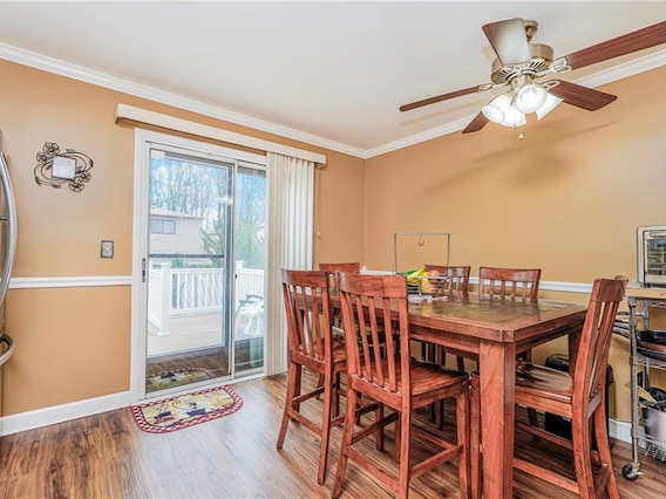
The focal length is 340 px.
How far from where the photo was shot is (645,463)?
210 centimetres

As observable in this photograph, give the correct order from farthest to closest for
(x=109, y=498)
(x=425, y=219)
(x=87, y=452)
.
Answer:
(x=425, y=219) > (x=87, y=452) > (x=109, y=498)

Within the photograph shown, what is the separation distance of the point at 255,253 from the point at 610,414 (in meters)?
3.06

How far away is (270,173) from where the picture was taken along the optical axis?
3405 millimetres

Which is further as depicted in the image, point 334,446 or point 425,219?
point 425,219

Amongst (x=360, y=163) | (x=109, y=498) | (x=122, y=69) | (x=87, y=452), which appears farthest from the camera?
(x=360, y=163)

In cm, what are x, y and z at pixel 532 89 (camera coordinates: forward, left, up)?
(179, -102, 82)

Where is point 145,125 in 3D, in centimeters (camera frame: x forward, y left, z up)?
(271, 151, 100)

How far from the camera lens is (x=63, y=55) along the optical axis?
2.27m

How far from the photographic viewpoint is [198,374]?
121 inches

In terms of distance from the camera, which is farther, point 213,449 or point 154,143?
point 154,143

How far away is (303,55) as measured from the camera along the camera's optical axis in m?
2.28

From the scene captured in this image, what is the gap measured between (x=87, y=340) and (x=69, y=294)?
36cm

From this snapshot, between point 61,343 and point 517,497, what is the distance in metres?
2.96

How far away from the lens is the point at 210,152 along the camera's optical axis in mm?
3054

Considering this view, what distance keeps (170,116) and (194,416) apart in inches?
93.8

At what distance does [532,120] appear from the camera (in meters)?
2.87

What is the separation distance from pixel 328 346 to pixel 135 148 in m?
2.19

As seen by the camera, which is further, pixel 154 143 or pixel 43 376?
pixel 154 143

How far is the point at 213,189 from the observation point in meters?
3.14

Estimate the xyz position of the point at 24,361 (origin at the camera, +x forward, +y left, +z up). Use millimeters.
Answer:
(2217, 2071, -749)

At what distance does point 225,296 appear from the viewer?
3.21 metres

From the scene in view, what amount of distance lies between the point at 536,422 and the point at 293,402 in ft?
5.23
